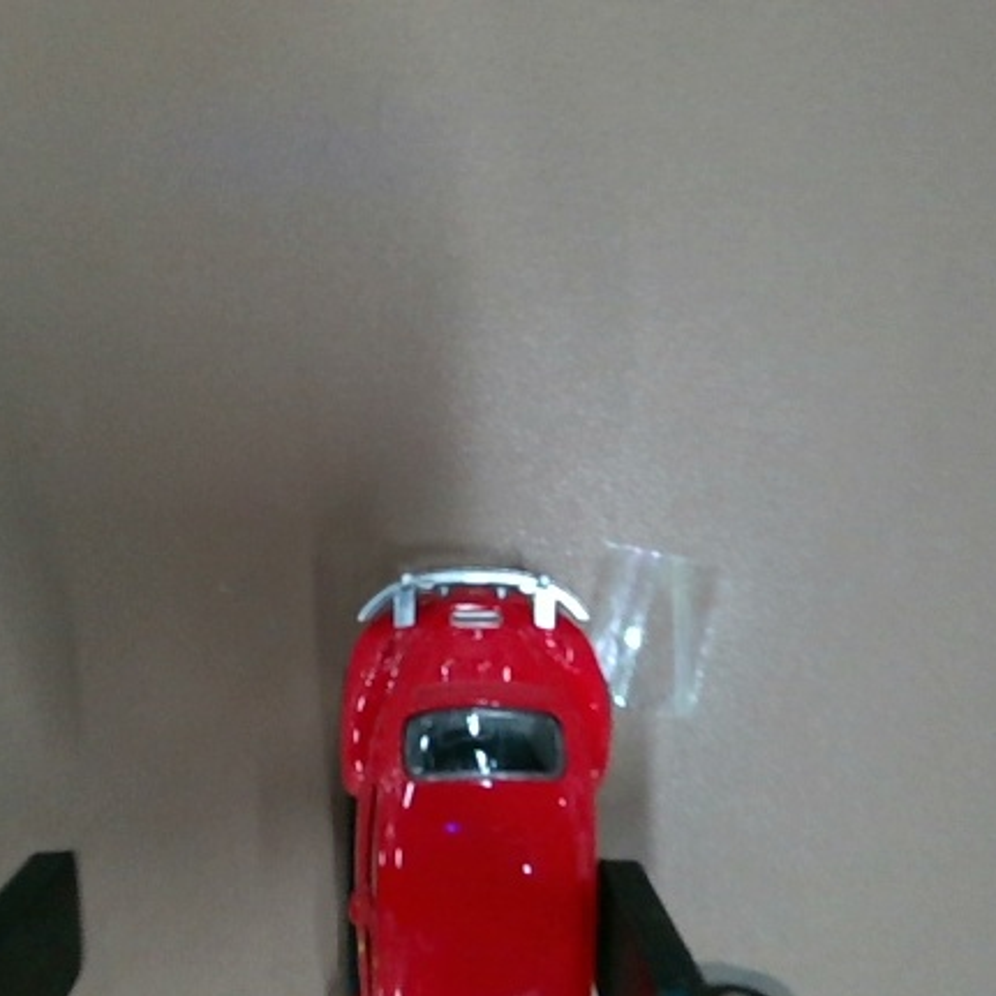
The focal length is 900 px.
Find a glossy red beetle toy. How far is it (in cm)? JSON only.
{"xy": [477, 692], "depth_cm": 14.2}
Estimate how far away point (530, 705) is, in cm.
14.1
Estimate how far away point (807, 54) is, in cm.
16.2
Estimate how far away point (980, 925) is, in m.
0.176
